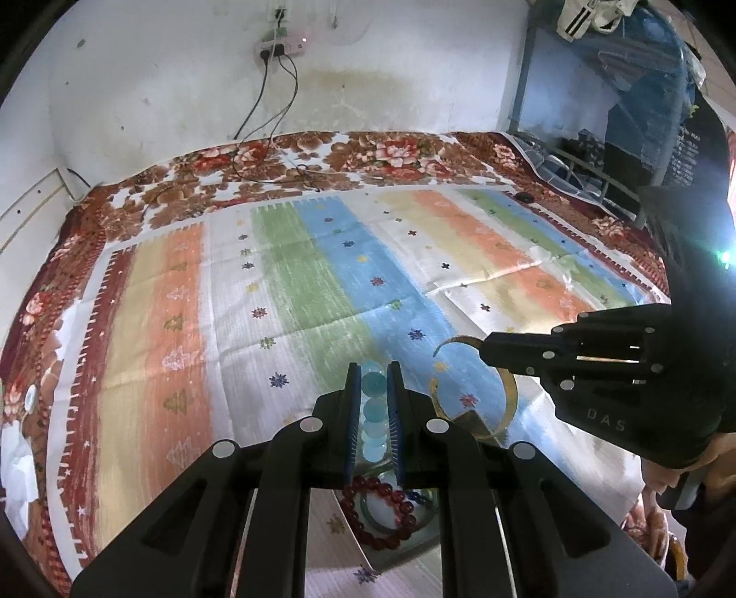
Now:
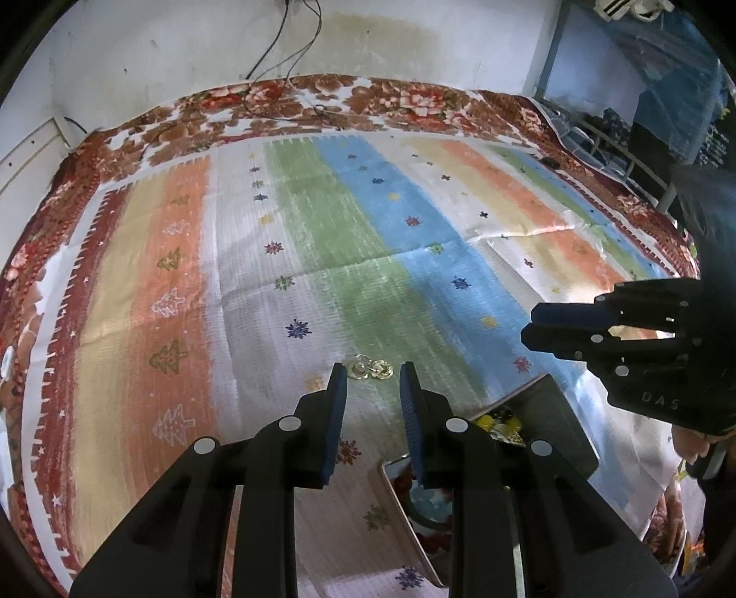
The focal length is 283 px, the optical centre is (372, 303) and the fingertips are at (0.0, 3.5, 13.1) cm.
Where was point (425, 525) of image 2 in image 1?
[380, 531]
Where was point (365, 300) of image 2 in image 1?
[333, 355]
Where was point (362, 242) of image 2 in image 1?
[332, 304]
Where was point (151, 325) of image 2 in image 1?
[163, 376]
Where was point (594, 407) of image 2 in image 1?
[543, 433]
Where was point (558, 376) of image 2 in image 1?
[503, 410]
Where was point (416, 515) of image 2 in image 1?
[373, 522]
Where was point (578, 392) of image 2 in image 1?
[524, 421]
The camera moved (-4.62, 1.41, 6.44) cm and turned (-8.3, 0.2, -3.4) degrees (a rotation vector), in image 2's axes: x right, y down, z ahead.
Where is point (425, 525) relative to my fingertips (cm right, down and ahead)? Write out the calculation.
Same point in image 1: (380, 531)
Lens distortion: too large to triangulate
Depth by eye ≈ 15.9 cm
Right of the camera ≈ 3.9 cm
Down from the camera ≈ 16.5 cm
From the fingertips = (right, down, depth) - fingertips = (3.9, 16.5, 15.9) - (0.0, 3.5, 13.1) = (3.9, 13.0, 2.8) cm
If I closed now, would that point be between the fingertips? no
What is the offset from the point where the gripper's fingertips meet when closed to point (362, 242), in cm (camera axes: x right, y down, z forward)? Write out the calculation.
Same point in image 1: (332, 304)
Lens distortion: small
Corrected for the turn = (332, 304) rotated by (8.3, -0.2, 3.4) degrees = (332, 260)
Parallax in x = 332 - 362 = -30 px
Pixels from centre = 332 - 372 = -40 px
Depth = (focal length × move right - pixels from centre × move ahead) / parallax = (283 × (-4.62) - (-40) × 6.44) / (-30) = (-1307.46 - (-257.6)) / (-30) = -1049.86 / (-30) = 35.0 cm
Right of the camera ≈ -1.2 cm
Down from the camera ≈ -7.7 cm
From the fingertips = (right, down, depth) - fingertips = (-1.2, -7.7, 35.0) - (0.0, 3.5, 13.1) = (-1.2, -11.2, 21.9) cm
If I closed now, would that point be between the fingertips? no
